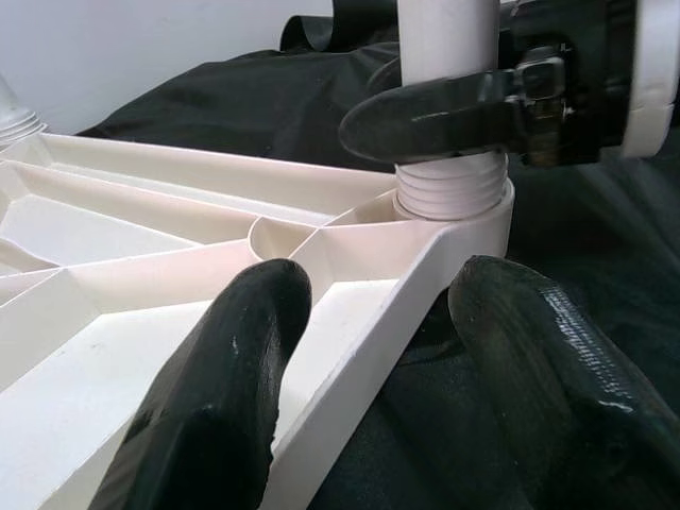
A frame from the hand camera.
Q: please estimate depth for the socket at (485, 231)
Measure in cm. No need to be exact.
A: 18 centimeters
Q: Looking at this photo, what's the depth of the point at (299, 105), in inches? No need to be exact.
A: 15 inches
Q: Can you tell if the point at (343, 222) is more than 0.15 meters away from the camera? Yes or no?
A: Yes
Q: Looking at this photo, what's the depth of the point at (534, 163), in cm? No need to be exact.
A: 16 centimeters
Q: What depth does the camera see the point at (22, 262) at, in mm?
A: 256 millimeters
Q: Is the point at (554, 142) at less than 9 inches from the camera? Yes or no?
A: Yes
